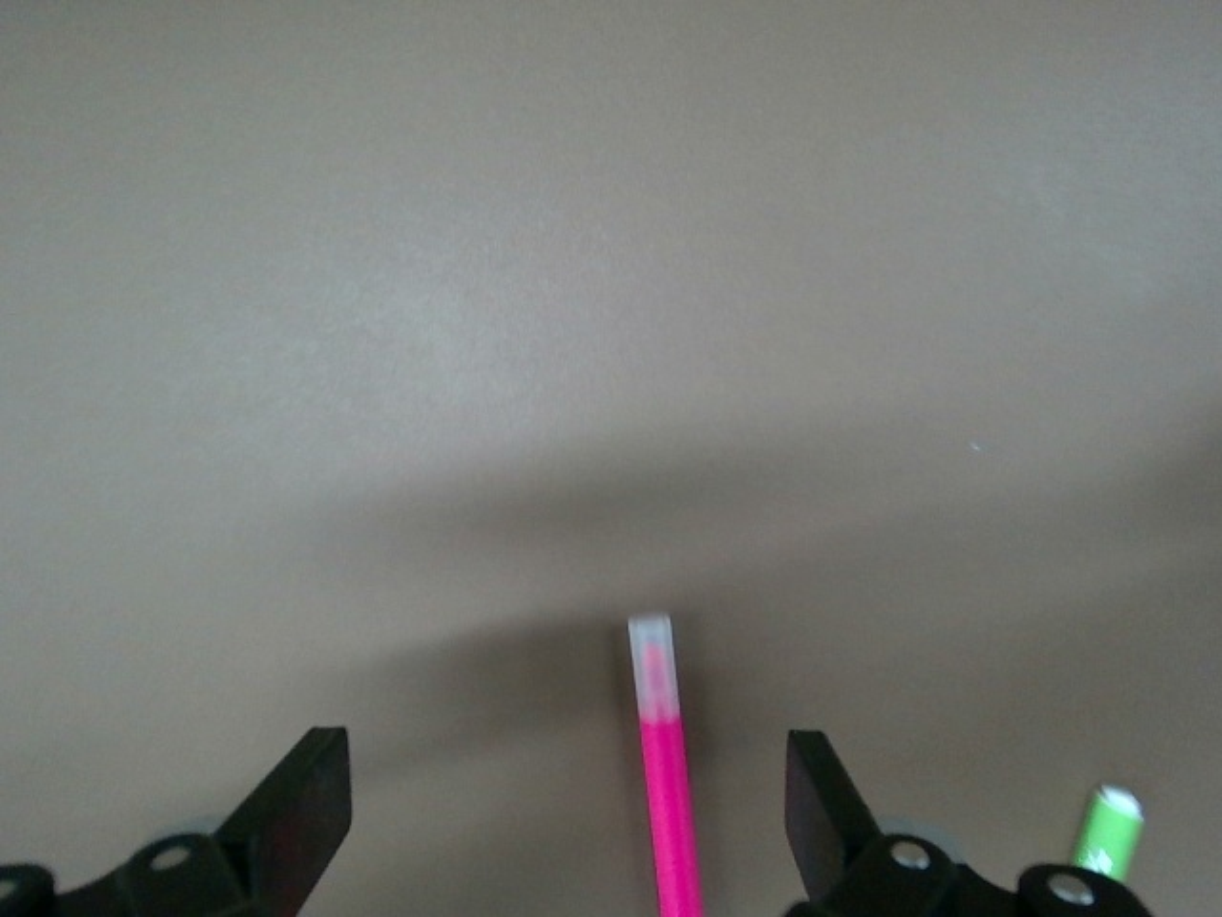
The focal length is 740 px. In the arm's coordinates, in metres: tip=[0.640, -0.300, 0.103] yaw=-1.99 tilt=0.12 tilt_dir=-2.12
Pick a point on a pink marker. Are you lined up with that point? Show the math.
Pink marker: pixel (673, 830)
Spot straight below the gripper: (553, 614)
Error right in the picture: about 0.040 m
Error up in the picture: about -0.080 m
Picture right, in the arm's axes = (cos(yaw), sin(yaw)) = (cos(-1.99), sin(-1.99)) = (-0.407, -0.913)
Picture up, in the arm's axes = (-sin(yaw), cos(yaw)) = (0.913, -0.407)
Move = error right * picture right + error up * picture up = 0.040 * (-0.407, -0.913) + (-0.080) * (0.913, -0.407) = (-0.089, -0.004) m
Target = tip + move = (0.640, -0.300) + (-0.089, -0.004) = (0.551, -0.304) m
Distance to move = sqrt((-0.089)^2 + (-0.004)^2) = 0.089 m
Lined up (within 0.02 m)? 0.089 >= 0.02, so no
